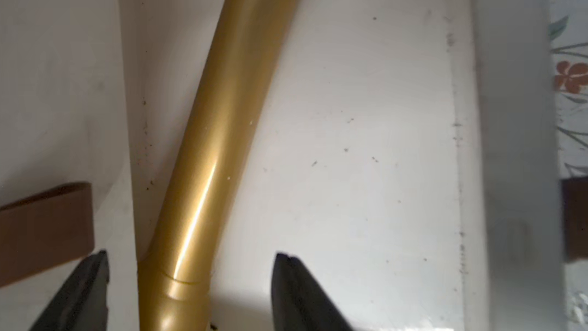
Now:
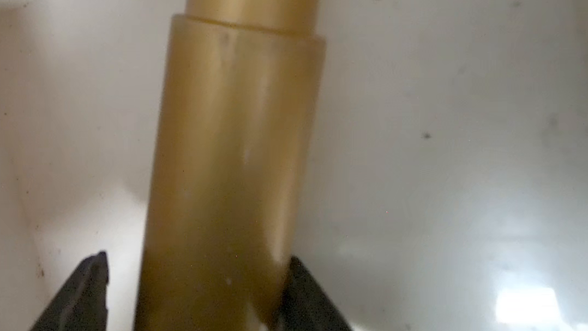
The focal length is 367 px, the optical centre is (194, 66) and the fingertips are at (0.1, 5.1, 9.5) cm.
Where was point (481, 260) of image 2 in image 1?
[380, 82]
